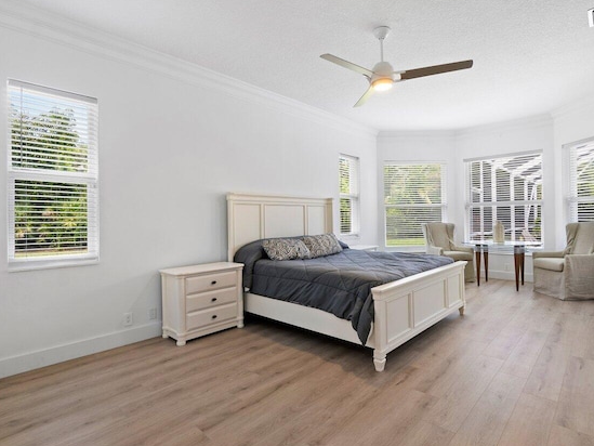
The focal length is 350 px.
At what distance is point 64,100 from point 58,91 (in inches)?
2.9

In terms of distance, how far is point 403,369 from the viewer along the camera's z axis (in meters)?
2.56

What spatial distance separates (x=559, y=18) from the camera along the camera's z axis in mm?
2756

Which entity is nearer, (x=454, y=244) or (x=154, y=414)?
(x=154, y=414)

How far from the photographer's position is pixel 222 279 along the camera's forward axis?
345 centimetres

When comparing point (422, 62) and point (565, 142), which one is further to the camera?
point (565, 142)

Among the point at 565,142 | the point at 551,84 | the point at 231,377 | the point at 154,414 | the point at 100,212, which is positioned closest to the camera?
the point at 154,414

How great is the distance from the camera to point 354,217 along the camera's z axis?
604cm

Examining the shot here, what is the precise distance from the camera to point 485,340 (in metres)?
3.08

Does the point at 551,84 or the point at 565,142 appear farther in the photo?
the point at 565,142

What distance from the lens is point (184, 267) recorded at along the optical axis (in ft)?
11.4

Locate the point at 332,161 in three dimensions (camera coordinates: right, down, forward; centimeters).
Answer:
(57, -97, 552)

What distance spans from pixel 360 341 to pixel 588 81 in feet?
13.9

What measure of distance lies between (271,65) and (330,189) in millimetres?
2324

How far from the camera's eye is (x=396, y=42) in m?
3.13

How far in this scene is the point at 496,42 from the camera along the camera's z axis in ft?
10.3

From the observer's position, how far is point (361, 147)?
20.1 ft

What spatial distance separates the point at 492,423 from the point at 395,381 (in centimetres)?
63

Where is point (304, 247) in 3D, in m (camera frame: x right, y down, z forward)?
(0.09, 0.28, 4.05)

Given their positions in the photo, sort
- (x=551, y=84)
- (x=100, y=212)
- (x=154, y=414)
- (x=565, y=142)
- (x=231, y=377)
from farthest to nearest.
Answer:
(x=565, y=142) → (x=551, y=84) → (x=100, y=212) → (x=231, y=377) → (x=154, y=414)

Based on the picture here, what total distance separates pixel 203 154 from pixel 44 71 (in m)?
1.48

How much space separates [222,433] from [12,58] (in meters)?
3.02

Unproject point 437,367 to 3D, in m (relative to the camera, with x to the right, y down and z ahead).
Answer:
(1.05, 1.08, 2.57)
